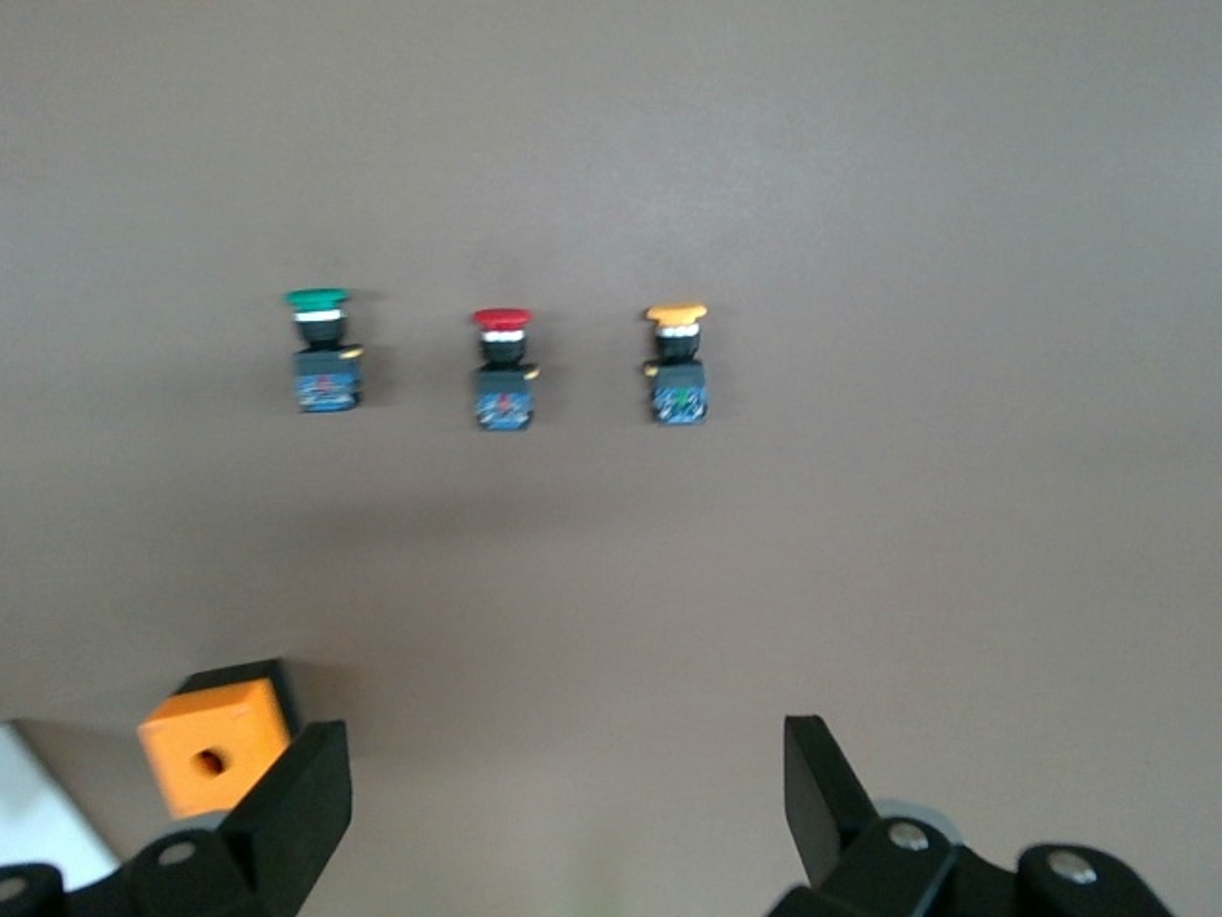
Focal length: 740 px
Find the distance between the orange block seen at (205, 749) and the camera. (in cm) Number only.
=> 50.3
